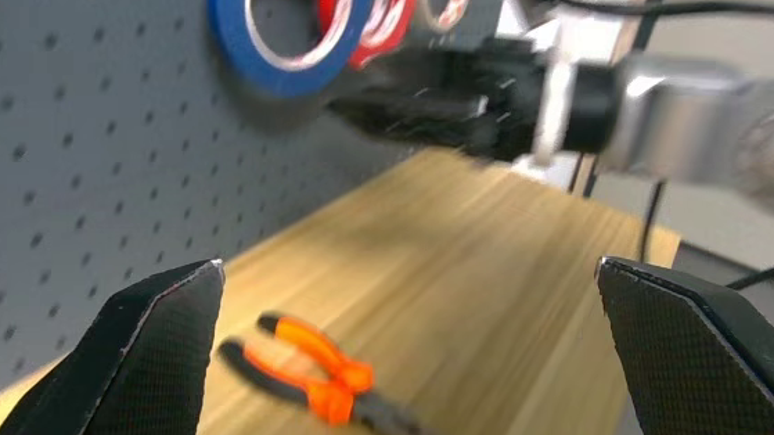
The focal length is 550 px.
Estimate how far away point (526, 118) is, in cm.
27.3
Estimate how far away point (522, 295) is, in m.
0.439
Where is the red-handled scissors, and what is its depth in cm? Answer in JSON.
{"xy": [344, 398], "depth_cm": 30.9}
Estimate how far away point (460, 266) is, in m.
0.460
